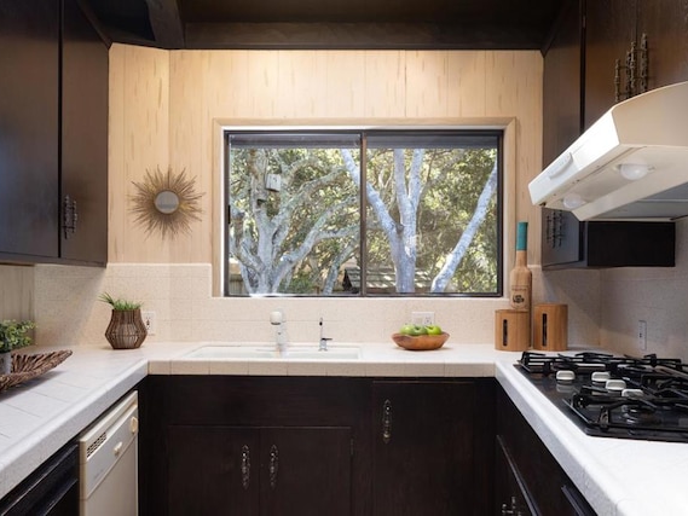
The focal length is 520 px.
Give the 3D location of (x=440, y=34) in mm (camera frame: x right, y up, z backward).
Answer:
(474, 1097, -2577)

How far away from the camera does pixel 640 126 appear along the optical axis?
3.46ft

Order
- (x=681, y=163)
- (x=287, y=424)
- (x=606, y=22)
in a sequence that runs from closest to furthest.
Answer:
(x=681, y=163) < (x=606, y=22) < (x=287, y=424)

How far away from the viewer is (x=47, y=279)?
8.16 ft

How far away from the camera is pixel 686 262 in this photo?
182cm

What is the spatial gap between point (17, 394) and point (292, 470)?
3.37ft

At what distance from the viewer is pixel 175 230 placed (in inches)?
102

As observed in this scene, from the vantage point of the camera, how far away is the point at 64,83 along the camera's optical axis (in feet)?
6.52

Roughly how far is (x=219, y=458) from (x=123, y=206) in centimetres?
130

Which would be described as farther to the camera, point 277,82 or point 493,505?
point 277,82

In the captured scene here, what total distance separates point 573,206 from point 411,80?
4.13 feet

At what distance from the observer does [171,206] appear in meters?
2.56

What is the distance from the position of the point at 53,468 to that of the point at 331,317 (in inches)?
60.2

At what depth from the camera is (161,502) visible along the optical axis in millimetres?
2055

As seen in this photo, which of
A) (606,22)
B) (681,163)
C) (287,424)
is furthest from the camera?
(287,424)

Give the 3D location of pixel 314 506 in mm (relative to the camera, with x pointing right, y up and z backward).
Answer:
(-114, -973, -2046)

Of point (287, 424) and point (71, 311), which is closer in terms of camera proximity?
point (287, 424)

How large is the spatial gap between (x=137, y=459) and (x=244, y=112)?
1642 millimetres

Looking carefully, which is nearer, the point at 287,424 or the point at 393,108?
the point at 287,424

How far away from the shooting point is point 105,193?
8.20 ft

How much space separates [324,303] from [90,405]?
133cm

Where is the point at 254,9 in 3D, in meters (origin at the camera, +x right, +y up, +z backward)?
(-0.43, 1.18, -2.48)

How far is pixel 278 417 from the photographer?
2.06 metres
